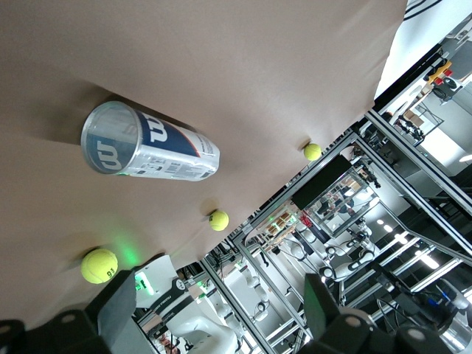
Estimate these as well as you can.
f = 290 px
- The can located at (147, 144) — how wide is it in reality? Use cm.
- I'd put it at 7 cm.
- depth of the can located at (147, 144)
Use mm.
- About 299 mm from the camera.
